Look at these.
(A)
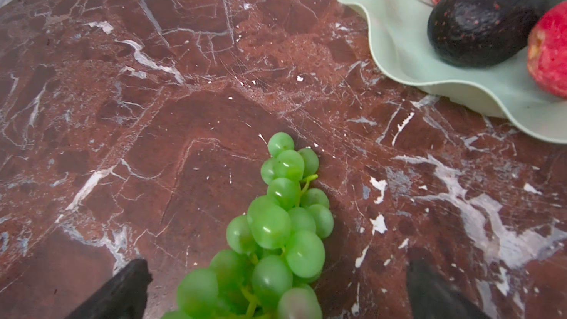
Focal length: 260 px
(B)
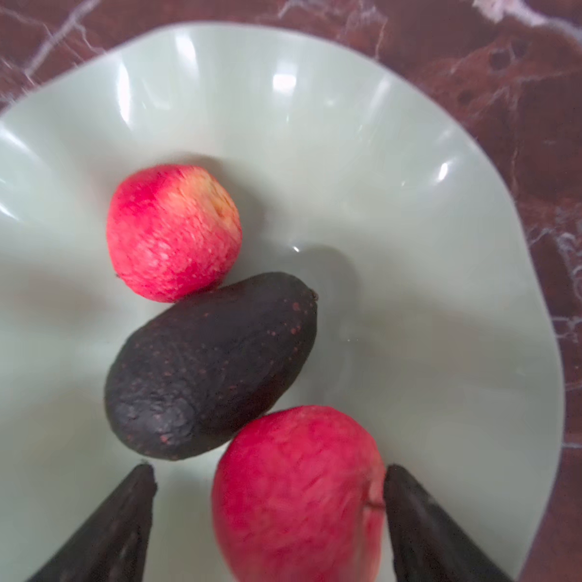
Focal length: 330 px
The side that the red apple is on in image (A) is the right.
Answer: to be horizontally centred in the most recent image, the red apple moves right.
